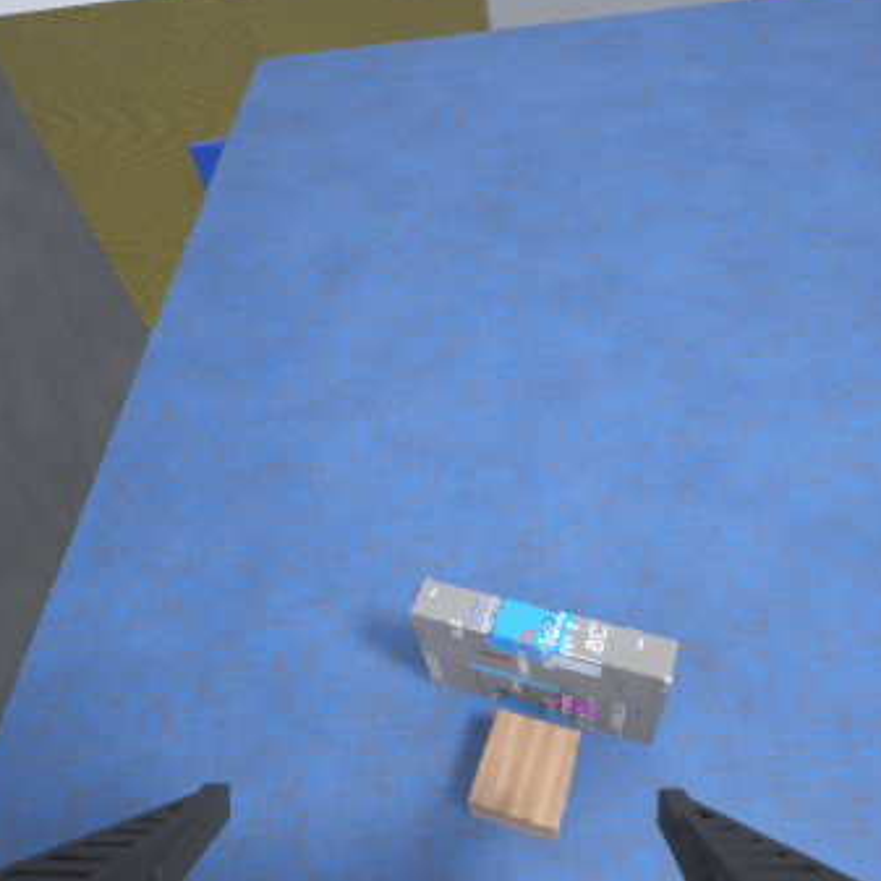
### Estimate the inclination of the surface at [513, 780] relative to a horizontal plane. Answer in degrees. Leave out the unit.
0

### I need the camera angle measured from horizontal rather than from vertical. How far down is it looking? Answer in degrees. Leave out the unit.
46

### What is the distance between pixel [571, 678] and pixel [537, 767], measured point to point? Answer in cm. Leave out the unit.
3.4

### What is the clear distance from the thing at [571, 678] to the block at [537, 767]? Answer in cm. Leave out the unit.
0.9

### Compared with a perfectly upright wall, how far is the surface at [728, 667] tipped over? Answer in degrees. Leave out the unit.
90

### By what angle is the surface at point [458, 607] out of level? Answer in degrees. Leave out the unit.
1

